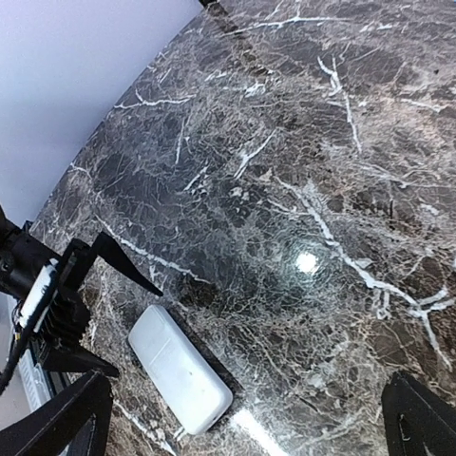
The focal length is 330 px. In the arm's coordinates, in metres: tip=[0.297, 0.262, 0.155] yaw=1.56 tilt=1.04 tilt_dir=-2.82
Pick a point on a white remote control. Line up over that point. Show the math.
White remote control: pixel (196, 394)
Spot straight below the gripper: (349, 388)
Error right in the image ≈ -0.121 m
Error up in the image ≈ -0.001 m
Image right, in the arm's axes = (cos(yaw), sin(yaw)) = (cos(1.56), sin(1.56)) = (0.011, 1.000)
Image up, in the arm's axes = (-sin(yaw), cos(yaw)) = (-1.000, 0.011)
Move = error right * image right + error up * image up = -0.121 * (0.011, 1.000) + (-0.001) * (-1.000, 0.011) = (0.000, -0.121) m
Goal = tip + move = (0.297, 0.262) + (0.000, -0.121) = (0.297, 0.141) m
Distance to move = sqrt(0.000^2 + (-0.121)^2) = 0.121 m
Lined up before moving (within 0.02 m)? 0.121 >= 0.02, so no
